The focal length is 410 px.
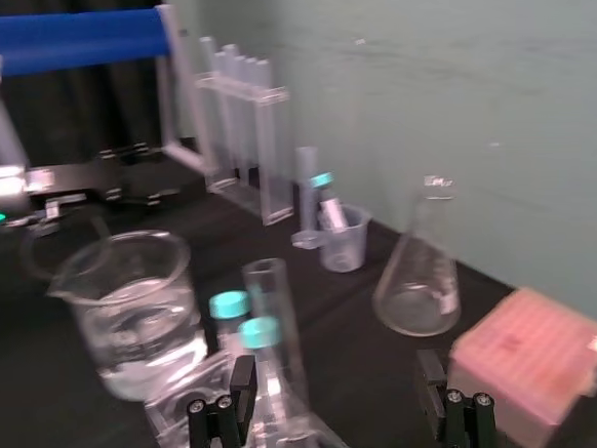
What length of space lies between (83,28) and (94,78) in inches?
14.19

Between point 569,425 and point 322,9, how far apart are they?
79.4 cm

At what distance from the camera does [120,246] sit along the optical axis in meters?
0.361

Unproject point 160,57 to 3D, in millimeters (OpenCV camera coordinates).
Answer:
(-229, -277, 677)

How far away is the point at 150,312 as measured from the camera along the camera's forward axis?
12.77 inches

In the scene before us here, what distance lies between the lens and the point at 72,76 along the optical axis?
38.85 inches

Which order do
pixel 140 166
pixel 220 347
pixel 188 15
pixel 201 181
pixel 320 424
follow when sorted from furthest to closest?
pixel 188 15
pixel 140 166
pixel 201 181
pixel 220 347
pixel 320 424

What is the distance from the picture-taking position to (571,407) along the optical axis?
331 mm

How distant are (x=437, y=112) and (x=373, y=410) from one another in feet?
1.782

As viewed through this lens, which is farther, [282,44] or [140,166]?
[282,44]

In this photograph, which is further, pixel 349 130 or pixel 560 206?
pixel 349 130

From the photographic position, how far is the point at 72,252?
0.544 metres

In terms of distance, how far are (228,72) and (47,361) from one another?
385mm

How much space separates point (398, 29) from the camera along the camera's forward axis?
0.702 m

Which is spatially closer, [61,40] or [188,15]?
[61,40]

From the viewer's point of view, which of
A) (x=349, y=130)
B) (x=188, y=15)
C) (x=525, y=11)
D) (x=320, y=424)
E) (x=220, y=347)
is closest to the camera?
(x=320, y=424)

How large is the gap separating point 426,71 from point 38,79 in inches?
34.97

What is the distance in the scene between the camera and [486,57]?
1.999 feet

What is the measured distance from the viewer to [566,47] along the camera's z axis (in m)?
0.528

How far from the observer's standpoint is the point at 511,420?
0.971 ft

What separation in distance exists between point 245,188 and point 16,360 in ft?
1.319

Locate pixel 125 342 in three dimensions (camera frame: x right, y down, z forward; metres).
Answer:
(-0.133, 0.092, 0.314)

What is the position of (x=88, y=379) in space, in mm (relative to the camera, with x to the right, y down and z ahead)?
(-190, 142, 370)
